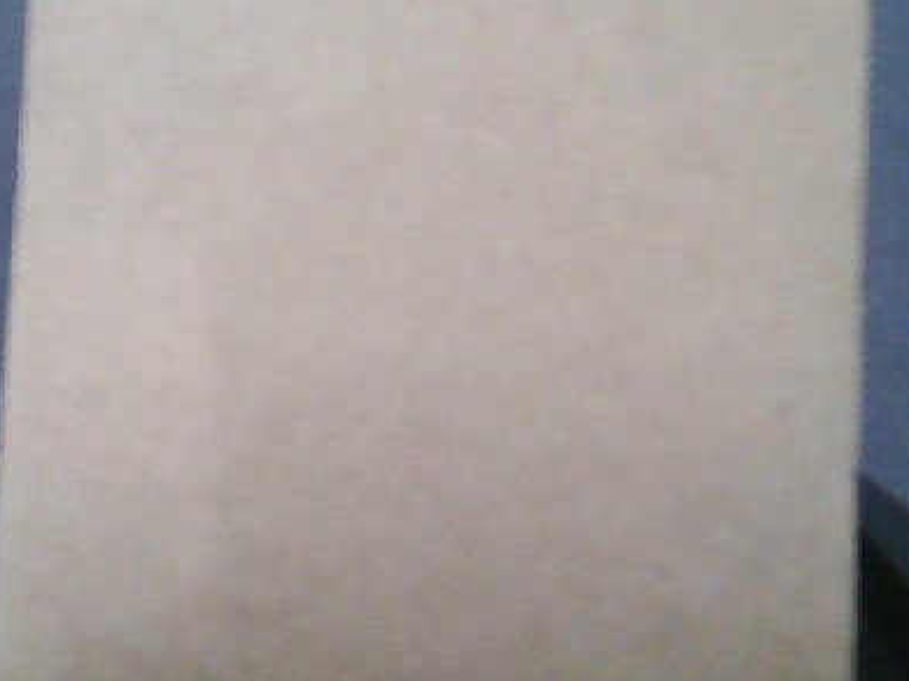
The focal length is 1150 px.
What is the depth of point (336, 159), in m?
0.077
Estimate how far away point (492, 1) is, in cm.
7.6
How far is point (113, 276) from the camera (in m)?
0.079
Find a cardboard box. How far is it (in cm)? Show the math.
Location: (434, 222)
Edge pixels: (17, 211), (861, 232)
Size in pixels = √((861 − 17)² + (232 − 211)²) = 844 px
True size ≈ 5.7 cm
Distance from the camera = focal length × true size / size in pixels = 1150 × 5.7 / 844 = 7.8 cm
